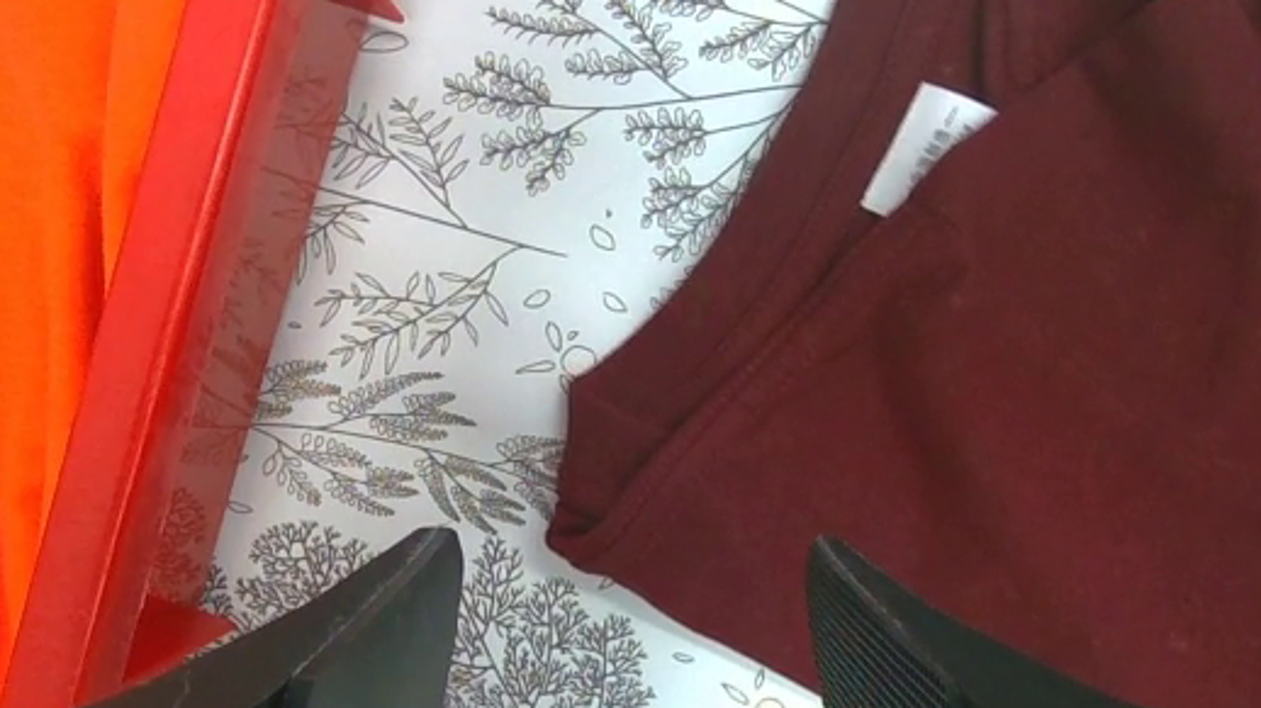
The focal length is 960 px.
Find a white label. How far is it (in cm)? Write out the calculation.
Location: (940, 118)
Opposite edges: (869, 184), (963, 95)
Apparent size = sqrt((963 - 869)^2 + (184 - 95)^2) = 129 px
Physical size: about 2.8 cm
Depth = focal length * physical size / apparent size = 960 * 2.8 / 129 = 20.8 cm
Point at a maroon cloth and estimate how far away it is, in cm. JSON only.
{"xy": [1103, 395], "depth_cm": 20.8}
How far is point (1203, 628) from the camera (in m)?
0.209
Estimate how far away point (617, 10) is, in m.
0.219
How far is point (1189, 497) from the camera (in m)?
0.208
